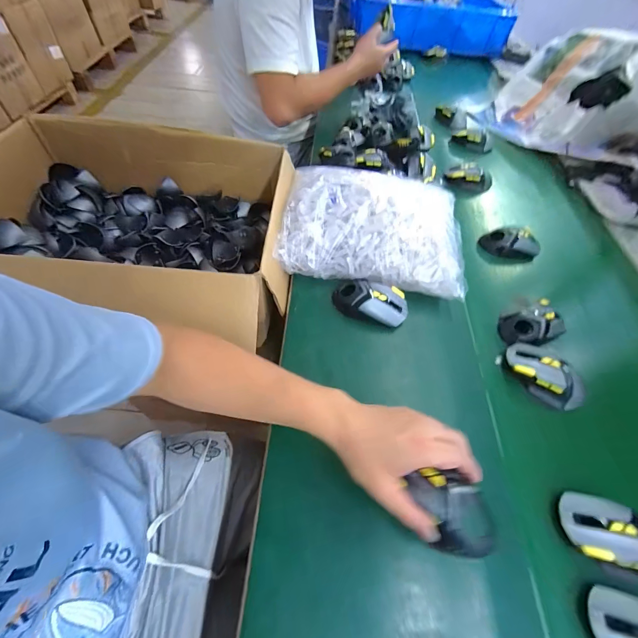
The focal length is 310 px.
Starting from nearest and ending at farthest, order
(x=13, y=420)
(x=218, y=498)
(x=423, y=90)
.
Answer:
(x=13, y=420) → (x=218, y=498) → (x=423, y=90)

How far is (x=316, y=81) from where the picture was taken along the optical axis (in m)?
0.758

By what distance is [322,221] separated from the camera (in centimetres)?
52.5

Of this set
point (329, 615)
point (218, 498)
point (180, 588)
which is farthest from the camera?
point (218, 498)

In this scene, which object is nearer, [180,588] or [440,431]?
[440,431]

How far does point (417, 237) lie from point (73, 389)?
478 millimetres

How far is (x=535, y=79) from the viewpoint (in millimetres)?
929

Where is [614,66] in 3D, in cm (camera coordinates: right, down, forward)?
(77.3, -66.0, 80.4)

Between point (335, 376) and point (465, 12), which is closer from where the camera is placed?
point (335, 376)

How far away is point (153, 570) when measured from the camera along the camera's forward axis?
37.5 cm

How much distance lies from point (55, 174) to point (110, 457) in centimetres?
60.8

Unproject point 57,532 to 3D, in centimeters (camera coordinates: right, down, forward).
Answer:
(-20.8, 17.0, 24.5)

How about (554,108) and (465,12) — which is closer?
(554,108)

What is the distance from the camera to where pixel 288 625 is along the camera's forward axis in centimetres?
29.7

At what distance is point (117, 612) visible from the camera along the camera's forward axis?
300 mm

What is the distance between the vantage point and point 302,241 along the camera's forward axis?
1.667ft

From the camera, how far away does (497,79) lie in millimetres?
1260

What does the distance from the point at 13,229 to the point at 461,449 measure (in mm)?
765

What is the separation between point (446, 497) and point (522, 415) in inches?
14.67

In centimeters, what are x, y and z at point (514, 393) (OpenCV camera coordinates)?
(30.4, 11.5, 47.7)

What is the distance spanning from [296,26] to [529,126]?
2.370ft

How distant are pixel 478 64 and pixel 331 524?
169.3cm

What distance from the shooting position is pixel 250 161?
0.643 metres
